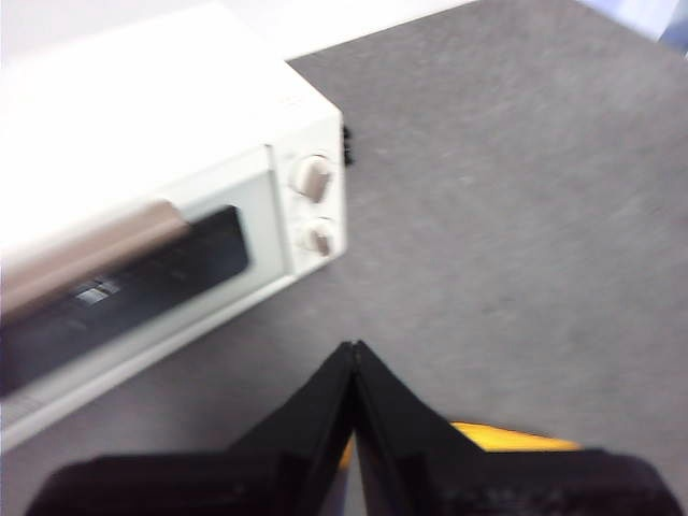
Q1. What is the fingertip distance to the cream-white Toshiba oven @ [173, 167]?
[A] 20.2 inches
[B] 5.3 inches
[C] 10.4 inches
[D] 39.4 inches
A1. [C] 10.4 inches

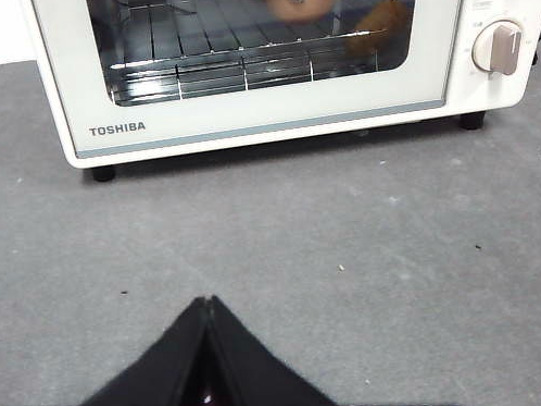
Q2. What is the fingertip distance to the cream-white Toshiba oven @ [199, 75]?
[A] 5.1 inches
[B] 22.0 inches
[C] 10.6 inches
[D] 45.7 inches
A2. [C] 10.6 inches

